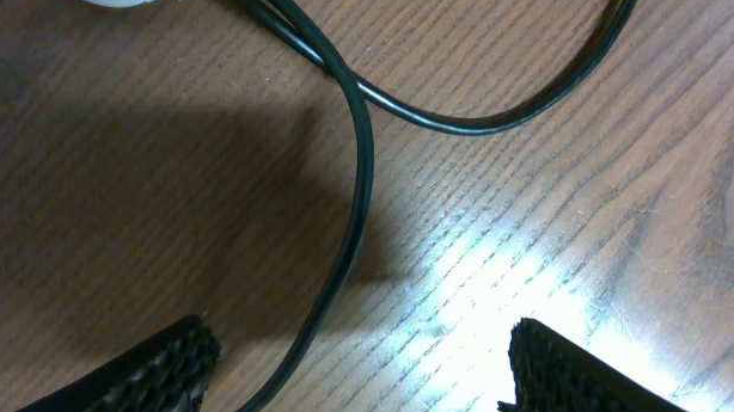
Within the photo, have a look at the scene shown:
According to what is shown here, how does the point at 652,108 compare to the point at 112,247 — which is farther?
the point at 652,108

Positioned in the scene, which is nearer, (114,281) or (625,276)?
(114,281)

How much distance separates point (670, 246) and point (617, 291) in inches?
1.08

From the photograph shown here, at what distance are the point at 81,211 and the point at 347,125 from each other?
0.282 feet

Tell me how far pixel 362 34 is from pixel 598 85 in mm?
86

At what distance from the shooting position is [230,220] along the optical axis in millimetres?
123

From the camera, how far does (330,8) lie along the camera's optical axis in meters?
0.122

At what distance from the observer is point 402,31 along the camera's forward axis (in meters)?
0.126

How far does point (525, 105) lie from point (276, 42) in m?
0.086

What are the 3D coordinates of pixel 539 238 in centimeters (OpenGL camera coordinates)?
(6.2, -1.2, -13.9)

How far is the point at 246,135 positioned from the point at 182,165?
2.2cm

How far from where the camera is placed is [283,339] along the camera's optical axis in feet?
0.424

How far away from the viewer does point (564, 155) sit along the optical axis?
13.8 cm

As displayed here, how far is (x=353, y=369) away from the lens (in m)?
0.134

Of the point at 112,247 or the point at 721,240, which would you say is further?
the point at 721,240

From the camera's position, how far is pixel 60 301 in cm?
11.8

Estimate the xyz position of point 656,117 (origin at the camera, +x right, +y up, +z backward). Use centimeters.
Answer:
(10.7, 3.3, -14.2)

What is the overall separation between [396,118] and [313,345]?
8.1 cm

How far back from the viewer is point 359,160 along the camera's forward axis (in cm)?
12.1

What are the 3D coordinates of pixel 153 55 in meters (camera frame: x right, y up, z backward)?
(-0.065, 0.046, -0.116)

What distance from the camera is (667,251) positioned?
5.80 inches
